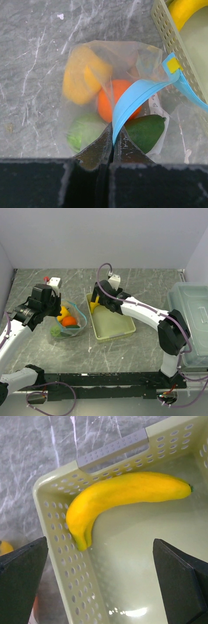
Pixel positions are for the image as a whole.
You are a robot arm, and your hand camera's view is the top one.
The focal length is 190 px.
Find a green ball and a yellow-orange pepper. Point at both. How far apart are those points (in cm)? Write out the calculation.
Green ball: pixel (82, 134), depth ≈ 29.1 cm
Yellow-orange pepper: pixel (79, 79), depth ≈ 28.9 cm
Offset in the image plane ≈ 8.5 cm
Depth offset = 29.1 − 28.9 = 0.2 cm
Total distance = √(offset in the image plane² + depth offset²) = √(8.5² + 0.2²) = 8.5 cm
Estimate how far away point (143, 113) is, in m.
0.310
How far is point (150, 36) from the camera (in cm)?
36.2
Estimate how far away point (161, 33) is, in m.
0.347
